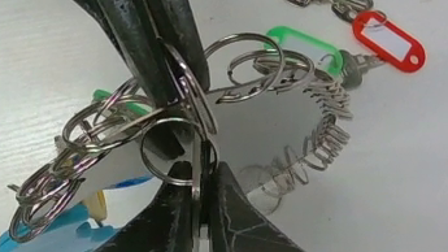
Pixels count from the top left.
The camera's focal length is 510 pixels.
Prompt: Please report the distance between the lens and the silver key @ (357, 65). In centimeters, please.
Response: approx. 30.0 cm

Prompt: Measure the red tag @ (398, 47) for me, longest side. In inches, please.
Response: approx. 1.9 in

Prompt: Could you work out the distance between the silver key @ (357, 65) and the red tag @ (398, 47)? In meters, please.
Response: approx. 0.028 m

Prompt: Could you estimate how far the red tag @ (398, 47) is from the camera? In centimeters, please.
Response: approx. 30.2 cm

